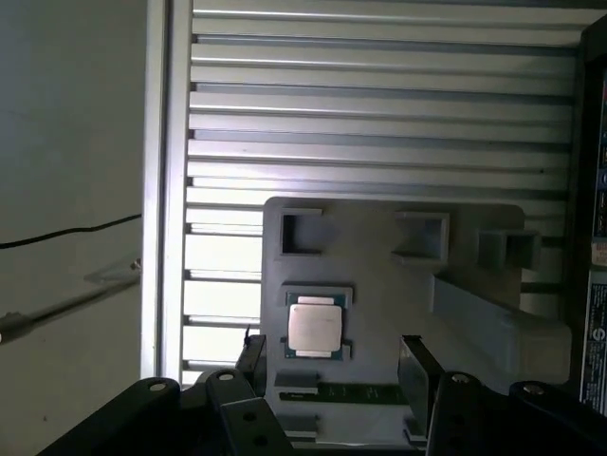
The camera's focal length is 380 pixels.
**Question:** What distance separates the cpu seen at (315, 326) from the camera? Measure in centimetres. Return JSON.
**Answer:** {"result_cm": 30.0}

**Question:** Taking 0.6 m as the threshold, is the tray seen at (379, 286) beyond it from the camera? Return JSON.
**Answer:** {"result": false}

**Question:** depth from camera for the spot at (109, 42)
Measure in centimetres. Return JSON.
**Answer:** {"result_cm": 113.8}

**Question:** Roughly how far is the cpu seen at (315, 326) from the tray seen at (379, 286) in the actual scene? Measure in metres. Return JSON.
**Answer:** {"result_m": 0.063}

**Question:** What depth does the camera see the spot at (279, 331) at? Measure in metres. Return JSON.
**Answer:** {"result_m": 0.315}

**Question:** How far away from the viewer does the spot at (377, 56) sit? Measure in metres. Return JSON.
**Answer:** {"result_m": 0.312}

